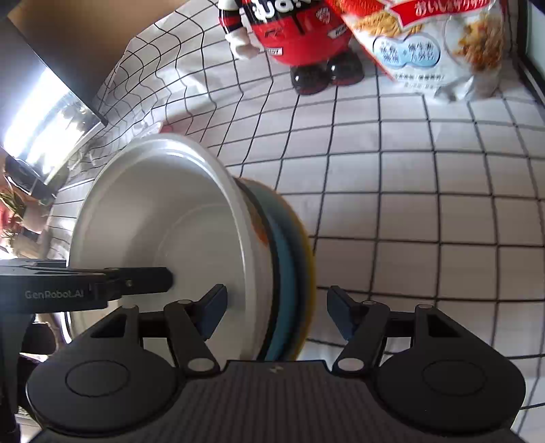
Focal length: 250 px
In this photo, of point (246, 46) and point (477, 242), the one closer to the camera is point (477, 242).
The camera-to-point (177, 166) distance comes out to 12.2cm.
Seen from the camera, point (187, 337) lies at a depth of 6.6cm.
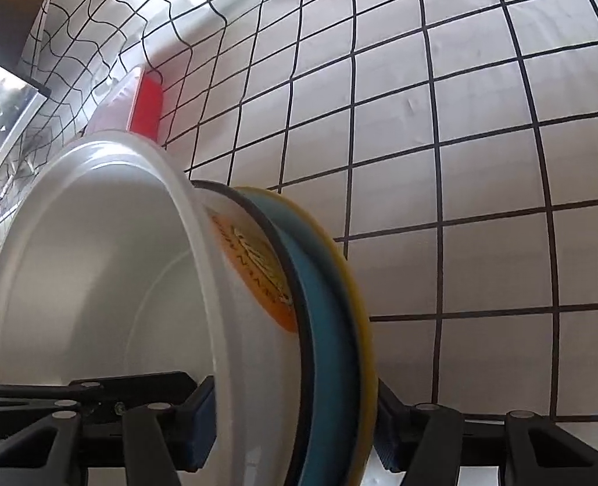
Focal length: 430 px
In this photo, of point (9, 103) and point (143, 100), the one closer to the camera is point (143, 100).
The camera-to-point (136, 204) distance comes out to 13.4cm.
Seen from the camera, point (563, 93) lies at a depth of 15.6cm.
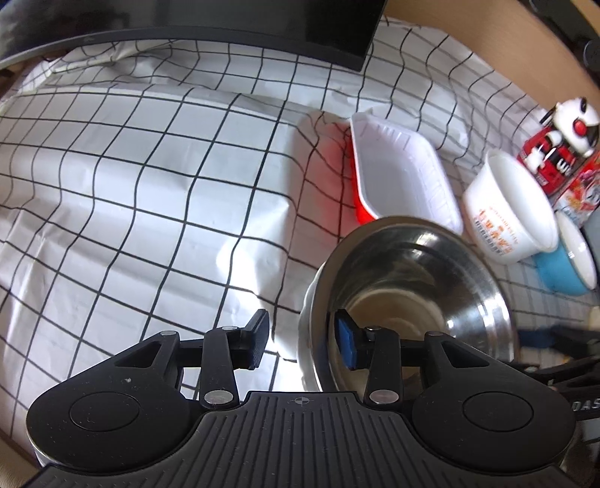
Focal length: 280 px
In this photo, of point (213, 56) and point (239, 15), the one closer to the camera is point (239, 15).
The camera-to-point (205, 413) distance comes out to 5.5cm.
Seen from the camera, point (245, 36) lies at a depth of 24.1cm.
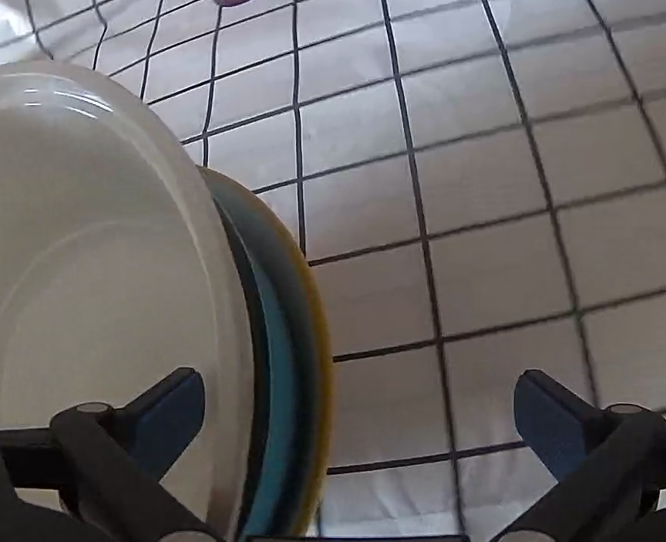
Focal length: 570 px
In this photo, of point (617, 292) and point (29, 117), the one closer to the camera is point (29, 117).
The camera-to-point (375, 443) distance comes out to 18.8cm.
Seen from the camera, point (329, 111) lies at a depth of 24.8cm.
